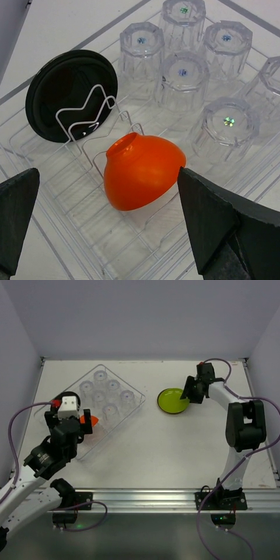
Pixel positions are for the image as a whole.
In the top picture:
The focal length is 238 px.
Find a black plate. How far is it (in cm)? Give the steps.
Pixel: (58, 90)
Endpoints: (35, 132), (107, 60)
Size in the image = √((107 - 35)² + (132 - 60)²) = 102 px
Actual size ≈ 14.5 cm
Depth = focal length × actual size / size in the image = 238 × 14.5 / 102 = 33.8 cm
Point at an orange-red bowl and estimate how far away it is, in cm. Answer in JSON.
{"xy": [143, 172], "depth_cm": 26.2}
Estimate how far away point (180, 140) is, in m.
0.39
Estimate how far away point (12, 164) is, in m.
0.40
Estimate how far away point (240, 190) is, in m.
0.35
